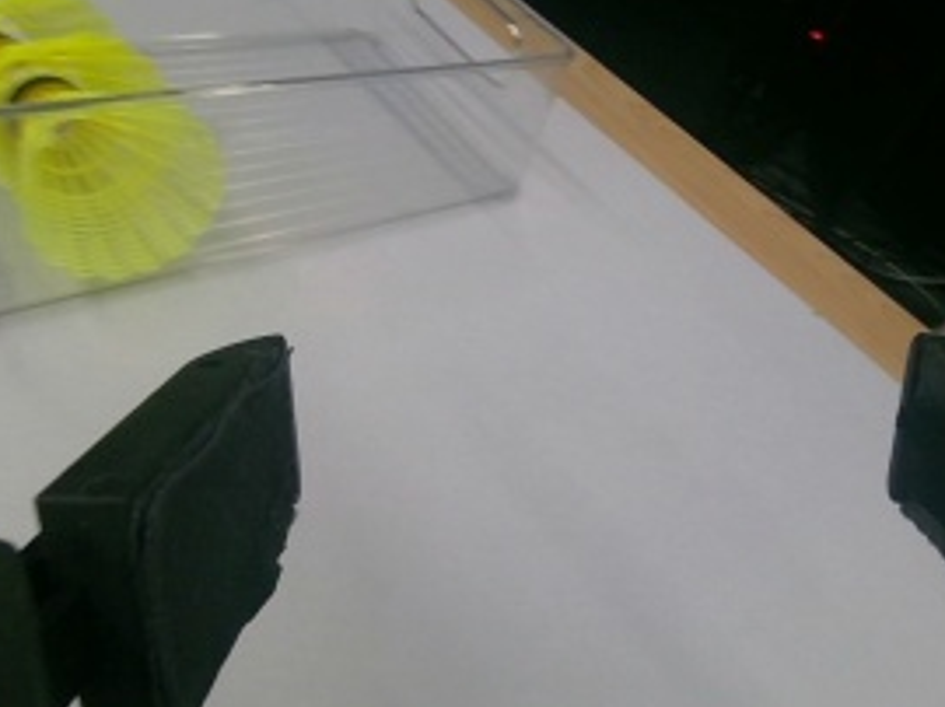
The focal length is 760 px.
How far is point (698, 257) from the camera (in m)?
0.387
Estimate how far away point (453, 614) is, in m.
0.223
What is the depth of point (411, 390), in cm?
27.3
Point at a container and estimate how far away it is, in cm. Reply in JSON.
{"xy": [267, 1], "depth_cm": 39.2}
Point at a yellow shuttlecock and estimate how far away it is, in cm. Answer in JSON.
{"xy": [113, 159], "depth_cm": 22.4}
